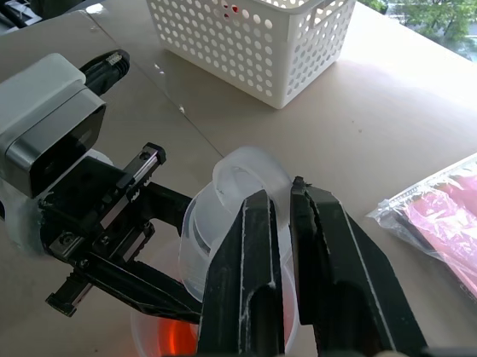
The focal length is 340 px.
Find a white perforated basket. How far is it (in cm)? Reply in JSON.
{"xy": [266, 35], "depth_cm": 34.5}
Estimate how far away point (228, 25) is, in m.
0.37
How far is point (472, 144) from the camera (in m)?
0.38
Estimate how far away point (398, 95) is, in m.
0.43
